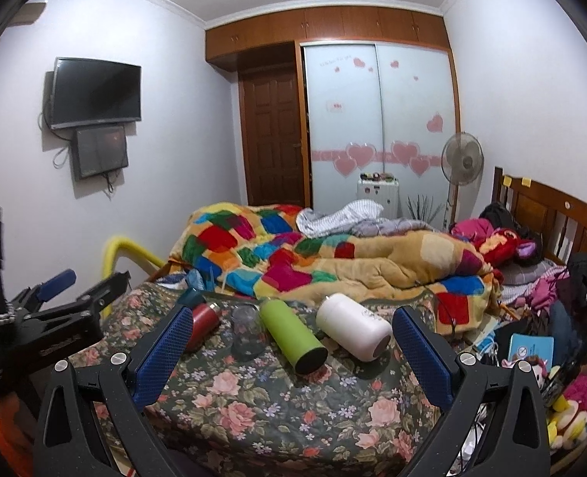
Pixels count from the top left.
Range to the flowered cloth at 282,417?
29.9 centimeters.
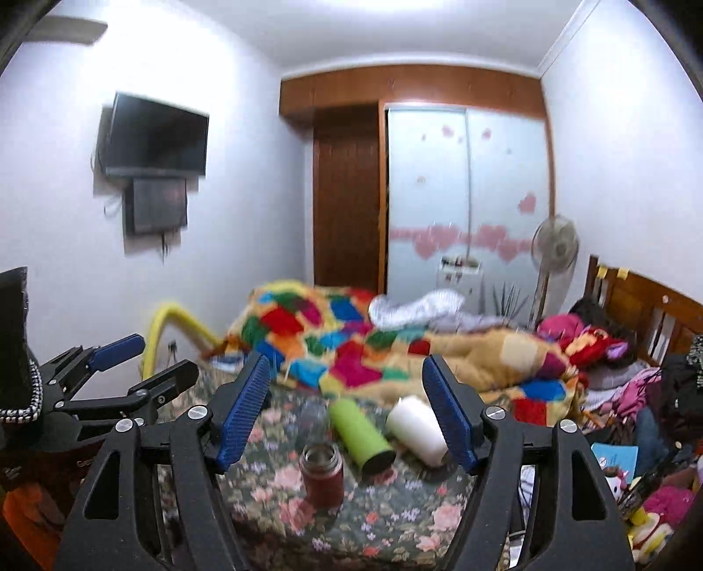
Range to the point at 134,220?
103.6 centimeters.
